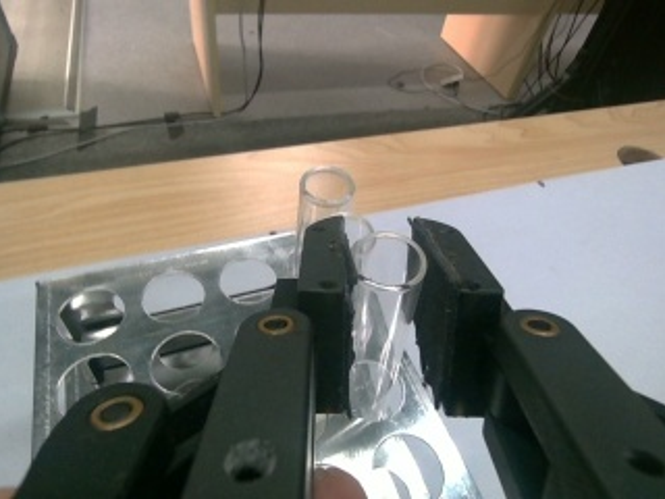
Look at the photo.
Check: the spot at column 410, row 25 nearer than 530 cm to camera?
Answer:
Yes.
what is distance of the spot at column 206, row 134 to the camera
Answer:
145 cm.
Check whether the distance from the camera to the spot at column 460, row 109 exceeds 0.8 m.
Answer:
Yes.
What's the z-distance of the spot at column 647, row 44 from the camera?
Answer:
119 cm.
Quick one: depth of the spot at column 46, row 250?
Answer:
26 cm.
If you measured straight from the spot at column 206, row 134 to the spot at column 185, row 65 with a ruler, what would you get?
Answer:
49 cm.
